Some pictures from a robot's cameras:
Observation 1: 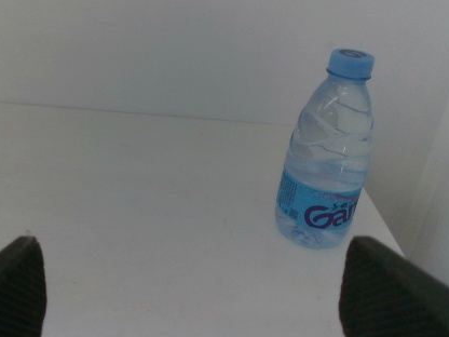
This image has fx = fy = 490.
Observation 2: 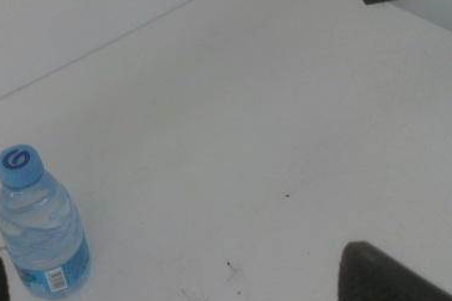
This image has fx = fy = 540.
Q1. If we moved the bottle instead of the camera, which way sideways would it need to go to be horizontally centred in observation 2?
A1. Right

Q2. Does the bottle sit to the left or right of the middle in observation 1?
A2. Right

